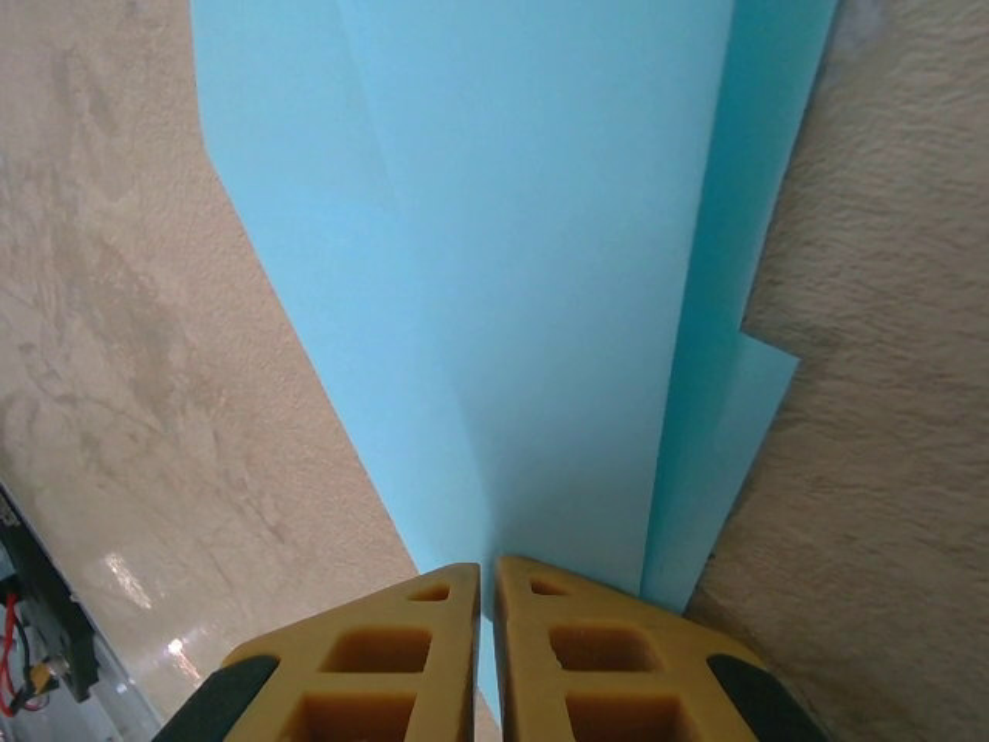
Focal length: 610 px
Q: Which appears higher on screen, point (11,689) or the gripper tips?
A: the gripper tips
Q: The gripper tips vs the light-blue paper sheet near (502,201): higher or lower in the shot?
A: lower
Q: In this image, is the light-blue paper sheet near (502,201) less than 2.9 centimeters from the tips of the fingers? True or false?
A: false
